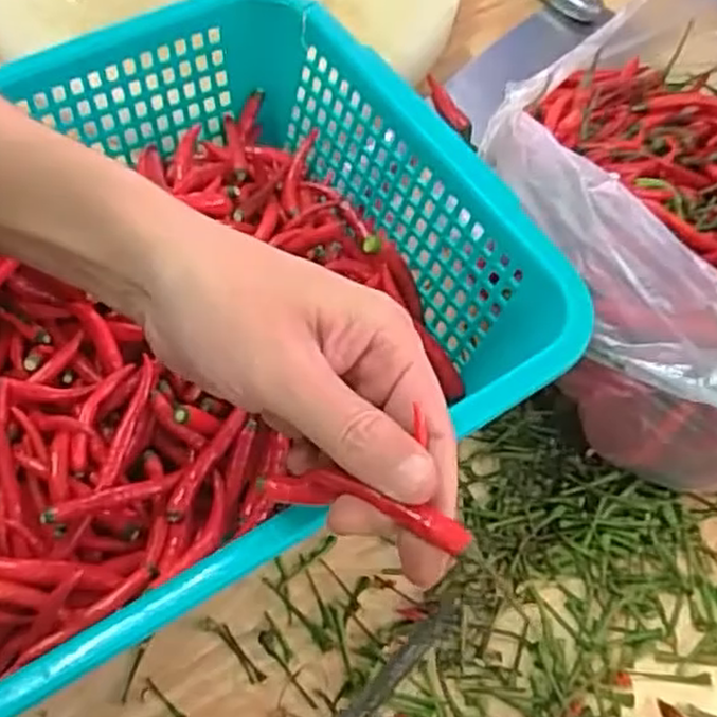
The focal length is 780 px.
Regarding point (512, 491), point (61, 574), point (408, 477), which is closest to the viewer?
point (408, 477)

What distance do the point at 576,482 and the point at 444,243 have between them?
0.151 m

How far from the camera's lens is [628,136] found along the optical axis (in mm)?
554

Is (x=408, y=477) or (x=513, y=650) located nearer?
(x=408, y=477)

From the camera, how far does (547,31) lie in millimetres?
659

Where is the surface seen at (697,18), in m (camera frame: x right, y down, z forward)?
(0.229, -0.232, 0.571)

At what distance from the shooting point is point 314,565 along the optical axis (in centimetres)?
41.7

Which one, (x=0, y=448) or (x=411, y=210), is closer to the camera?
(x=0, y=448)

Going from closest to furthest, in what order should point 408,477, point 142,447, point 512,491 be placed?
1. point 408,477
2. point 142,447
3. point 512,491

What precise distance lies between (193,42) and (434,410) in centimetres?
30.8

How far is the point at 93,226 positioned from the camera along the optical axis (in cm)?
28.2

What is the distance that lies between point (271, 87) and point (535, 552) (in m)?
0.323

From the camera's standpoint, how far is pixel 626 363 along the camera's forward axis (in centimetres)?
38.6

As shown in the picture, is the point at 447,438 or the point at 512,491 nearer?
the point at 447,438

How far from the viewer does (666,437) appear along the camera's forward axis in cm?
41.2

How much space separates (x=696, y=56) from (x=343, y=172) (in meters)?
0.284

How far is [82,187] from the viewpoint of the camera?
28.3 centimetres

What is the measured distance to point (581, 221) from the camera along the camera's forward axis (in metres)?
0.412

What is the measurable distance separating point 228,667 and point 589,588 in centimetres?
19.6

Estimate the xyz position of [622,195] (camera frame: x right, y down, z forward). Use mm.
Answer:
(130, -81, 411)

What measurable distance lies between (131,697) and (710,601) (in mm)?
306

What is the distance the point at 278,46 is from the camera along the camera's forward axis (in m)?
0.479

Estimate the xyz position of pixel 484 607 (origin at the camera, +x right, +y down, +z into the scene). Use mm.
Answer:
(64, 131, 412)
